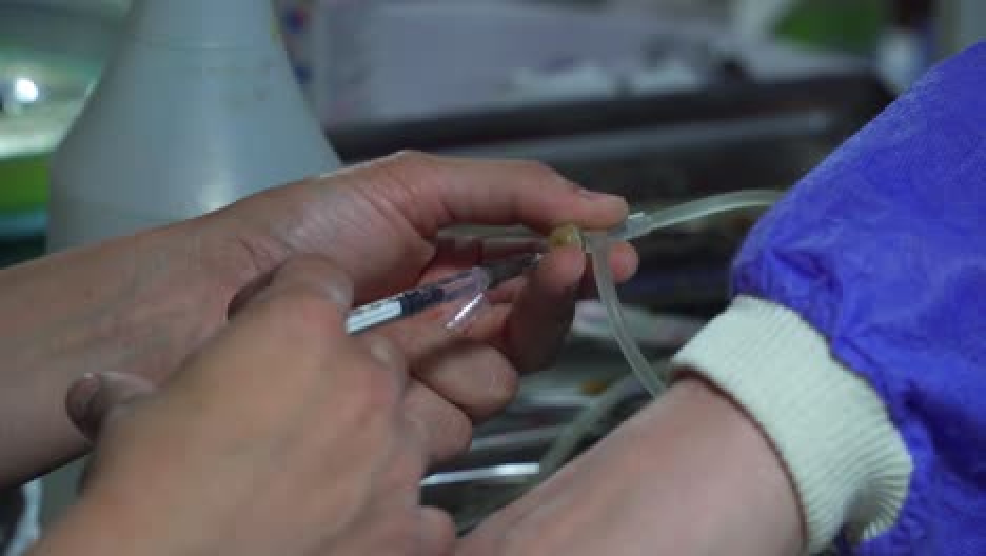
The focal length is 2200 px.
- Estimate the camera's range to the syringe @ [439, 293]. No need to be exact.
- 28 inches.
